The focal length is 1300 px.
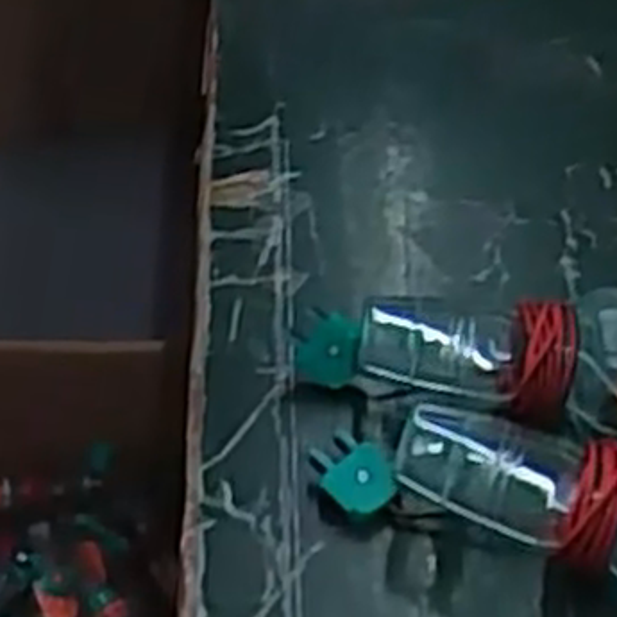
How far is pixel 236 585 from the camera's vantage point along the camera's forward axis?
1.266 ft

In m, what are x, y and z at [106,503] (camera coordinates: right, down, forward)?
(-0.150, 0.143, 0.980)

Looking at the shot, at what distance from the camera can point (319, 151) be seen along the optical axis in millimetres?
522

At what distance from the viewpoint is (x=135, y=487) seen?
0.975 m

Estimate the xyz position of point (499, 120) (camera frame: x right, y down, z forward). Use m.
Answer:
(0.076, -0.075, 0.525)

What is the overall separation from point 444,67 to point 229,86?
0.297 ft

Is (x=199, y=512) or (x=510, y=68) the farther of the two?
(x=510, y=68)

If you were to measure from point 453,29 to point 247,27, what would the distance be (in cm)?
9.1

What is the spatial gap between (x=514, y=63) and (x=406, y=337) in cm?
19.6

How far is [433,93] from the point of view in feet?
1.760

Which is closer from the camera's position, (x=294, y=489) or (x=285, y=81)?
(x=294, y=489)

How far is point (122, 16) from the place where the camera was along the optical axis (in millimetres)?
1614

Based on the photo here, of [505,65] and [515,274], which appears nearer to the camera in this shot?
[515,274]

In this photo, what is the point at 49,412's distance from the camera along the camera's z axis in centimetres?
94.7

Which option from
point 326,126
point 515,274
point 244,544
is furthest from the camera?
point 326,126

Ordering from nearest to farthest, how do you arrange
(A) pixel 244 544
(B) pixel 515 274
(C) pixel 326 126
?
(A) pixel 244 544, (B) pixel 515 274, (C) pixel 326 126

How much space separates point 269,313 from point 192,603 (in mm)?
115

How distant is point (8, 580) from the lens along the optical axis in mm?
885

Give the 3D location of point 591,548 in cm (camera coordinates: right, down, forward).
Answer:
(7.4, 6.2, 36.6)

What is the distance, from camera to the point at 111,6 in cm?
158.7

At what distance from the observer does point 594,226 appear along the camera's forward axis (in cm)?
48.8

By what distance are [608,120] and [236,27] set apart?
167mm

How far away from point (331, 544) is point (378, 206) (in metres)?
0.144
